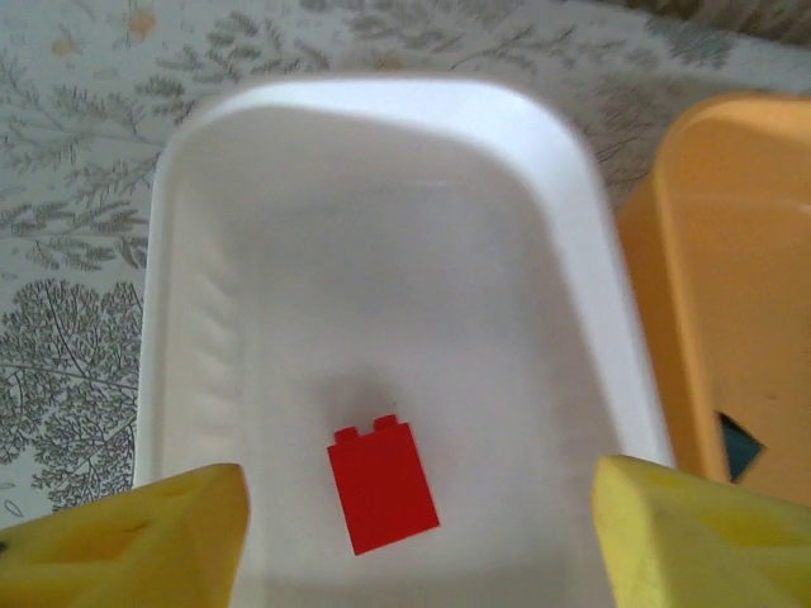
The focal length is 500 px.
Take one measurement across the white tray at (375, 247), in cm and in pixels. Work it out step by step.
True size ~ 16.3 cm
Opposite edges: (145, 341), (640, 341)
Size in pixels = 640 - 145 = 495 px
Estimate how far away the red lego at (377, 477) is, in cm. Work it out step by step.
True size ~ 3.7 cm
Opposite edges: (365, 435), (397, 539)
Size in pixels = sqrt((397 - 365)**2 + (539 - 435)**2) = 109 px
Depth = focal length * true size / size in pixels = 500 * 3.7 / 109 = 17.0 cm
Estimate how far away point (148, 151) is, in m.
0.246
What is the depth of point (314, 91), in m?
0.193
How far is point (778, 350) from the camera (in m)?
0.242
